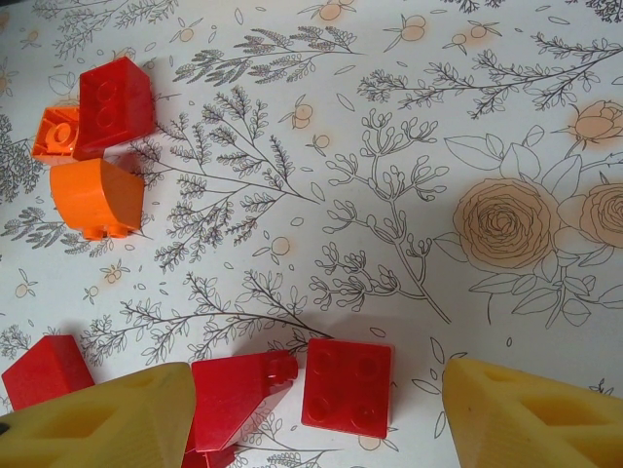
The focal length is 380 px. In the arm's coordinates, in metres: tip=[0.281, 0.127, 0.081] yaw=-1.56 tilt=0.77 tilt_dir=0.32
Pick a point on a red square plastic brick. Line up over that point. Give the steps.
Red square plastic brick: at (348, 374)
Going straight down, the gripper lands at: (356, 367)
Gap right in the image ≈ -0.003 m
Gap up in the image ≈ -0.003 m
Image right, in the arm's axes = (cos(yaw), sin(yaw)) = (cos(-1.56), sin(-1.56)) = (0.011, -1.000)
Image up, in the arm's axes = (-sin(yaw), cos(yaw)) = (1.000, 0.011)
Move = gap right × image right + gap up × image up = -0.003 × (0.011, -1.000) + (-0.003) × (1.000, 0.011) = (-0.003, 0.003) m
Goal = tip + move = (0.281, 0.127) + (-0.003, 0.003) = (0.278, 0.130) m
Distance to move = √((-0.003)² + 0.003²) = 0.004 m
Already lined up (within 0.02 m)? 0.004 < 0.02, so yes
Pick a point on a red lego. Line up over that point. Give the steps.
Red lego: at (115, 92)
Going straight down, the gripper lands at: (356, 367)
Gap right in the image ≈ -0.122 m
Gap up in the image ≈ 0.140 m
Image right, in the arm's axes = (cos(yaw), sin(yaw)) = (cos(-1.56), sin(-1.56)) = (0.011, -1.000)
Image up, in the arm's axes = (-sin(yaw), cos(yaw)) = (1.000, 0.011)
Move = gap right × image right + gap up × image up = -0.122 × (0.011, -1.000) + 0.140 × (1.000, 0.011) = (0.139, 0.124) m
Goal = tip + move = (0.281, 0.127) + (0.139, 0.124) = (0.420, 0.251) m
Distance to move = √(0.139² + 0.124²) = 0.186 m
Already lined up (within 0.02 m)? 0.186 ≥ 0.02, so no
